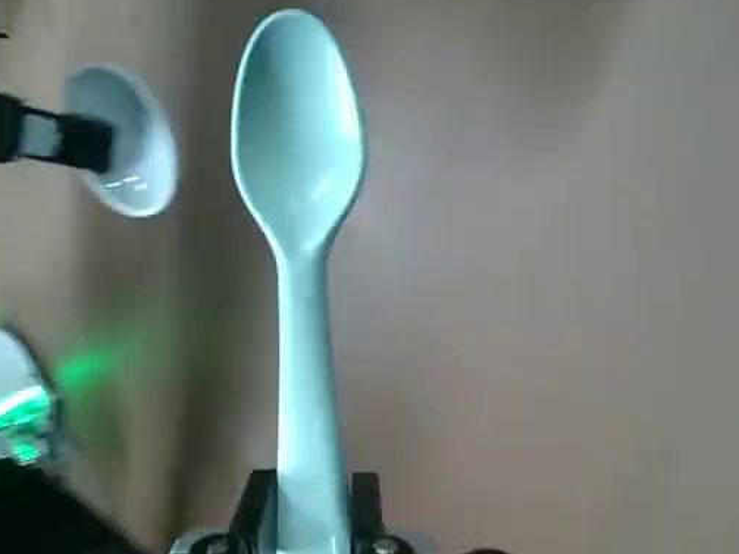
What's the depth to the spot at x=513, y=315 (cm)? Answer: 42.0cm
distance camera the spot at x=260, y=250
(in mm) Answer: 523mm
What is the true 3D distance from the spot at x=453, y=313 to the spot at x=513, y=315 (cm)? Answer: 4.8cm
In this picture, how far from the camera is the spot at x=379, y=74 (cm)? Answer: 41.1cm
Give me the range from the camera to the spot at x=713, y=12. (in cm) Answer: 30.8cm
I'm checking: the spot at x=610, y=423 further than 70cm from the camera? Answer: no
